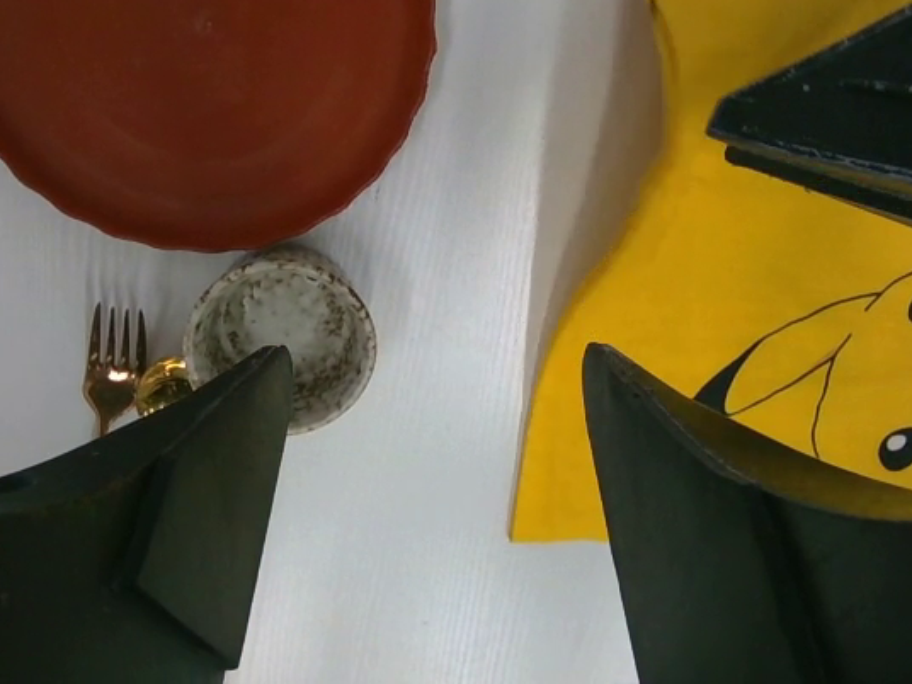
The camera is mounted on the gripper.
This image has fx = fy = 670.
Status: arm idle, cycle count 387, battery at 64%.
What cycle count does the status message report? 387 cycles
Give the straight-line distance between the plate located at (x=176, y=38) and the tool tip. 0.181 m
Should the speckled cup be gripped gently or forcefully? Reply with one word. Gently
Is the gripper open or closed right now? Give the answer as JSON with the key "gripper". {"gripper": "open"}
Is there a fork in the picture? Yes, there is.
